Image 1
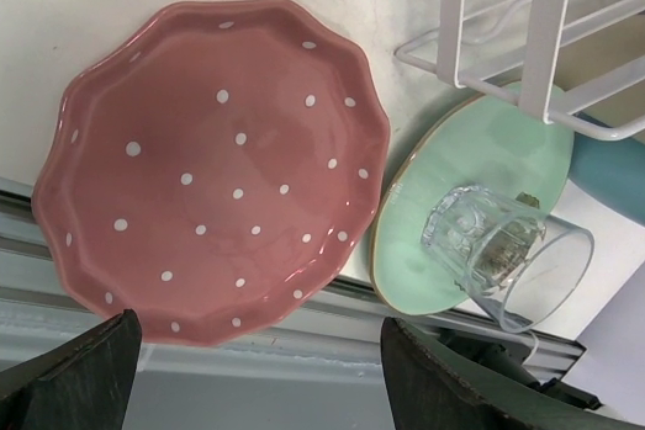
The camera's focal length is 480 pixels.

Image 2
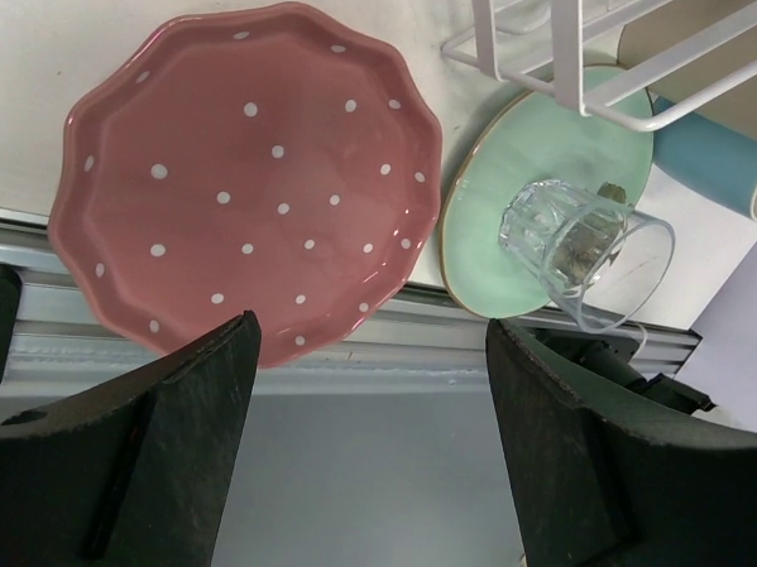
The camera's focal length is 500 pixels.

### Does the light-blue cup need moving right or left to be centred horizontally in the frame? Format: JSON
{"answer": "left"}

